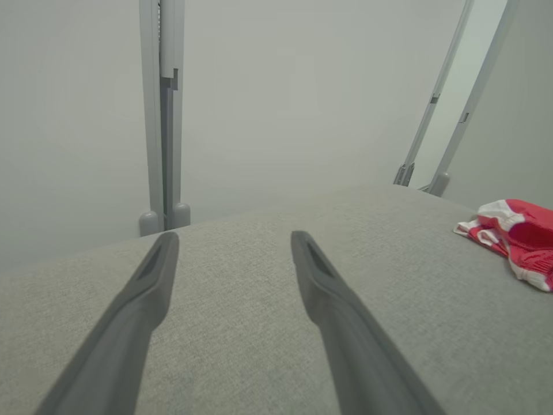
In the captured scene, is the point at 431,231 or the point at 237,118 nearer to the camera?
the point at 431,231

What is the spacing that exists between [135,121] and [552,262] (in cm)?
56.4

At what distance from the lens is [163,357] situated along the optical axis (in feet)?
0.497

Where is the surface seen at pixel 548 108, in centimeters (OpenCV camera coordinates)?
(77.8, -28.5, 88.0)

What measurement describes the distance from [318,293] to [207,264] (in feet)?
0.573

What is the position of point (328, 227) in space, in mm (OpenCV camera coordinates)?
(60, 24, 338)

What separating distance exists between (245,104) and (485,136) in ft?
2.754

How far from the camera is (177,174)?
566 mm

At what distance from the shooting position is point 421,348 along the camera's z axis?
19.1 cm

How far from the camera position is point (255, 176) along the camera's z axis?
708 mm

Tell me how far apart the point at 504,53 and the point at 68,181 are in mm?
1221

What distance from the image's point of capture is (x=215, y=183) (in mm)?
637

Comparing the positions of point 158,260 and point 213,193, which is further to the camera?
point 213,193

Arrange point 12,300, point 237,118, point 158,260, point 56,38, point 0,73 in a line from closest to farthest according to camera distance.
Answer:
1. point 158,260
2. point 12,300
3. point 0,73
4. point 56,38
5. point 237,118

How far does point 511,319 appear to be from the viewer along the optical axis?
0.776ft

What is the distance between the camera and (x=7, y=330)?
0.488 ft

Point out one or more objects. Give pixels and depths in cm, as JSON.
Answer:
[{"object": "garment", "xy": [546, 253], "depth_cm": 30.3}, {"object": "upright post", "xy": [167, 114], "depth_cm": 50.3}]

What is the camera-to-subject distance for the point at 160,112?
487mm
